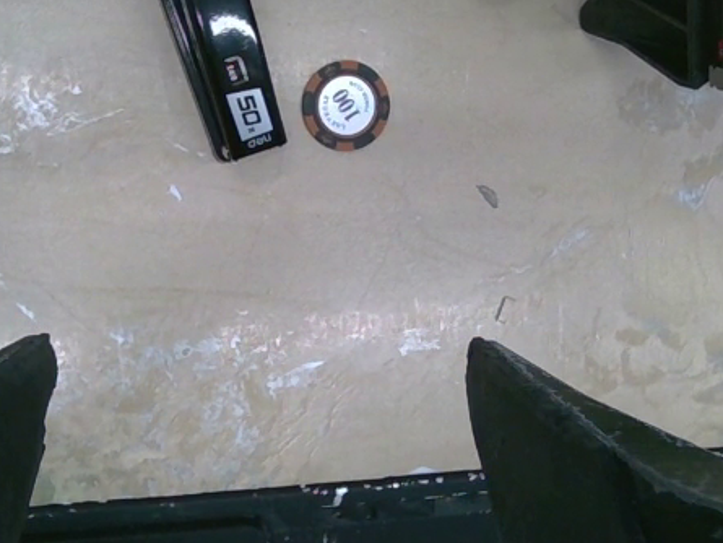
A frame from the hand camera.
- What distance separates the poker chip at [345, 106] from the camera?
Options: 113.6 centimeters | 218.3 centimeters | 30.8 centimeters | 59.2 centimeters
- 30.8 centimeters
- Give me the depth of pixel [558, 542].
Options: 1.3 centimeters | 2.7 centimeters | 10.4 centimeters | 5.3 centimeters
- 10.4 centimeters
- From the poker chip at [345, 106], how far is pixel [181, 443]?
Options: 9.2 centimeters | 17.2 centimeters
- 17.2 centimeters
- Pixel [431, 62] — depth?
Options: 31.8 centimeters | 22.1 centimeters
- 31.8 centimeters
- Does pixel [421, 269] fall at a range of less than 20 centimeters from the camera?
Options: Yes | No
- No
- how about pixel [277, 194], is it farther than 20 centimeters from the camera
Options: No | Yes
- Yes
